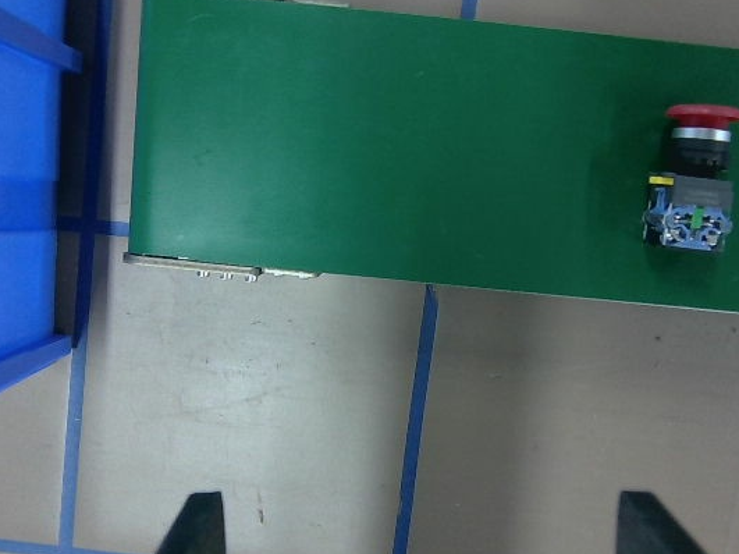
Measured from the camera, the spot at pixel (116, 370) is 45.4cm away.
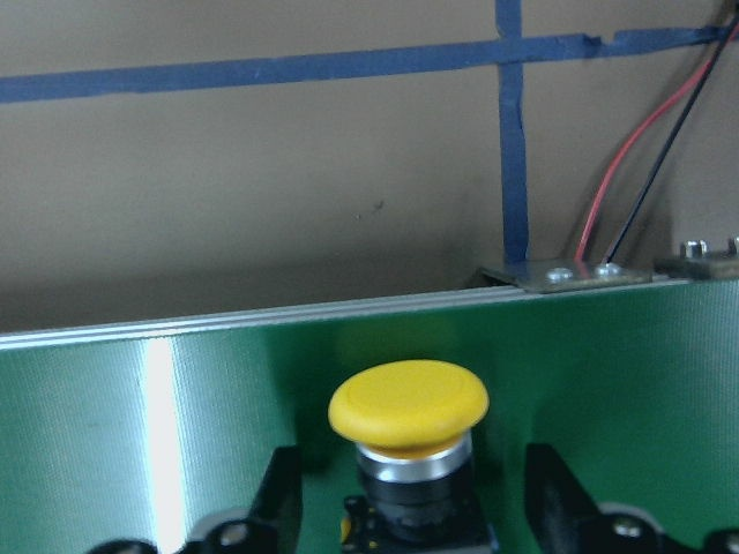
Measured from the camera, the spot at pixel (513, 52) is 21.4cm away.
